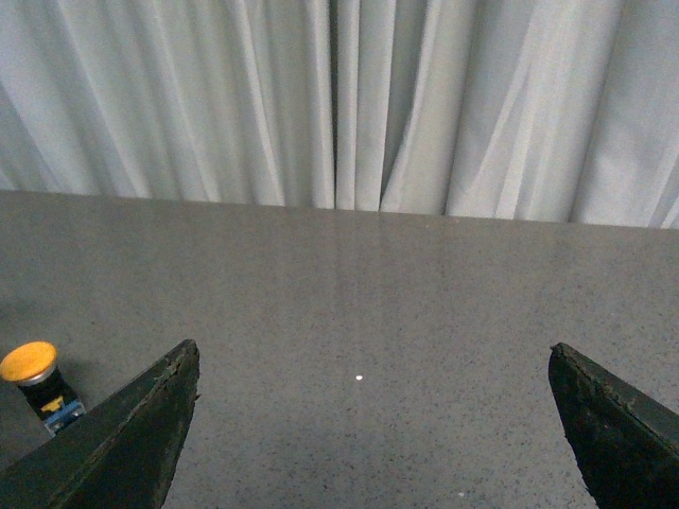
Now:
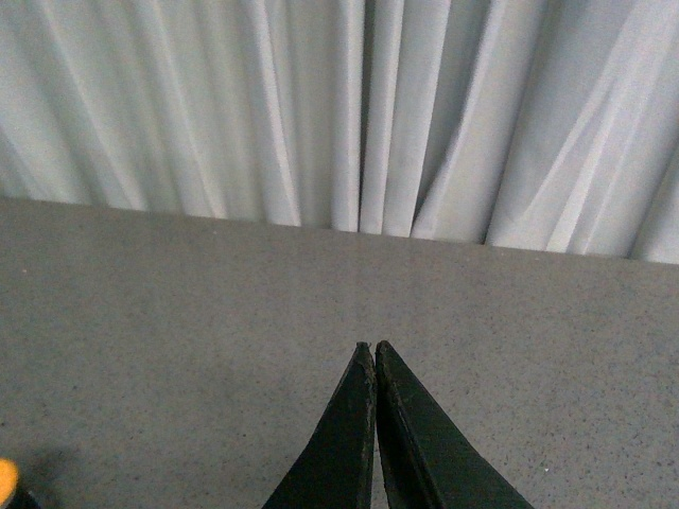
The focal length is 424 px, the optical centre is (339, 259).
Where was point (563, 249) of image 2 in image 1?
[511, 216]
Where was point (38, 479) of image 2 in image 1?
[69, 378]
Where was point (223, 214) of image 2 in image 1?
[217, 199]
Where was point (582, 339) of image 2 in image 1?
[517, 280]
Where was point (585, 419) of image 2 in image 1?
[510, 332]
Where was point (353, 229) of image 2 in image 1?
[330, 206]
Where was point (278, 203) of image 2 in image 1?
[265, 185]
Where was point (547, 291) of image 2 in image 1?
[493, 247]
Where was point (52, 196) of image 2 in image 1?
[66, 188]
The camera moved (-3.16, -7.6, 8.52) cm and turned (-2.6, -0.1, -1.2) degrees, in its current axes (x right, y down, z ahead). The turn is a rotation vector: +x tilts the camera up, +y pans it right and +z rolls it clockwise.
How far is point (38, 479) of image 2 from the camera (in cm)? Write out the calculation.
In image 1: (69, 378)
Lens distortion: small
Without the rotation = (69, 378) rotated by (2.6, 0.1, 1.2) degrees = (71, 352)
Shift in y = 352 - 479 = -127 px
Pixels from centre = 352 - 259 = 93 px
Depth = (focal length · move down - pixels from centre · move ahead) / shift = (424 · (-7.6) - 93 · 8.52) / (-127) = (-3222.4 - 792.36) / (-127) = -4014.76 / (-127) = 31.6 cm
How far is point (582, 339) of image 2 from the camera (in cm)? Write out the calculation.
In image 1: (517, 280)
Lens distortion: small
Without the rotation = (517, 280) rotated by (2.6, 0.1, 1.2) degrees = (517, 264)
Shift in y = 264 - 339 = -75 px
Pixels from centre = 264 - 259 = 5 px
Depth = (focal length · move down - pixels from centre · move ahead) / shift = (424 · (-7.6) - 5 · 8.52) / (-75) = (-3222.4 - 42.6) / (-75) = -3265 / (-75) = 43.5 cm
